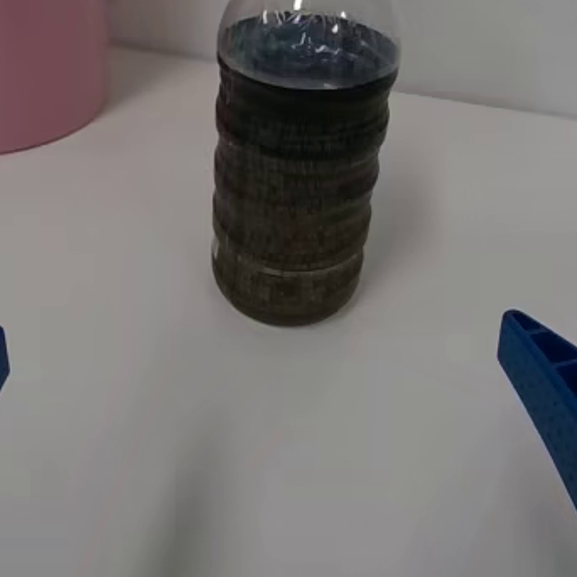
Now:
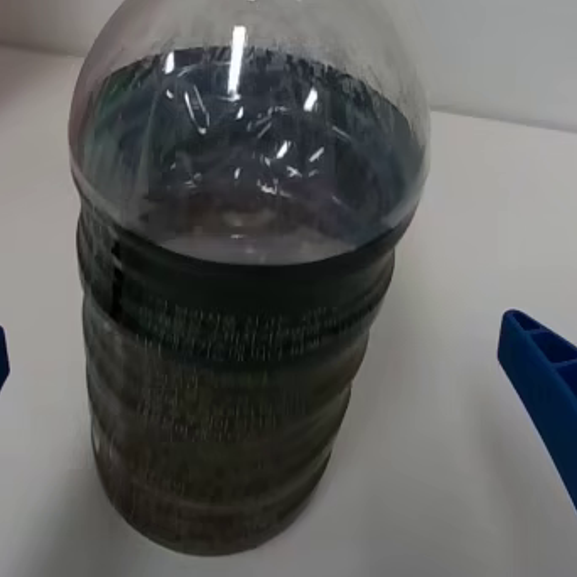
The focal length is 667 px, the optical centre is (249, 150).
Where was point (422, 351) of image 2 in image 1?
[434, 240]
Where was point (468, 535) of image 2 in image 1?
[449, 332]
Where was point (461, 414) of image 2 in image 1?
[456, 274]
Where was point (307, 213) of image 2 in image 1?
[331, 68]
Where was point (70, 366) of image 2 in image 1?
[196, 231]
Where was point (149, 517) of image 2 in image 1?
[246, 290]
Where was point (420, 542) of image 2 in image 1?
[416, 332]
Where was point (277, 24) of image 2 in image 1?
out of view
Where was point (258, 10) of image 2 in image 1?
out of view
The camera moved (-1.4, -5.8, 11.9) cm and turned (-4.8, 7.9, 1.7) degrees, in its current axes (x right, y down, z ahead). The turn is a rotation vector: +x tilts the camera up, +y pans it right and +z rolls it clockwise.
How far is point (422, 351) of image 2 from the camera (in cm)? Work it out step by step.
In image 1: (434, 240)
Lens distortion: small
With the camera's turn undone = (434, 240) rotated by (4.8, -7.9, -1.7) degrees = (339, 178)
Disparity in y = 178 − 351 = -173 px
Pixels from centre = 178 − 150 = 28 px
Depth = (focal length × move down − pixels from centre × move ahead) / disparity = (667 × (-5.8) − 28 × 11.9) / (-173) = (-3868.6 − 333.2) / (-173) = -4201.8 / (-173) = 24.3 cm
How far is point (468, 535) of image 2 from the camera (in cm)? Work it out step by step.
In image 1: (449, 332)
Lens distortion: too large to triangulate
Estimated depth ≈ 18.9 cm
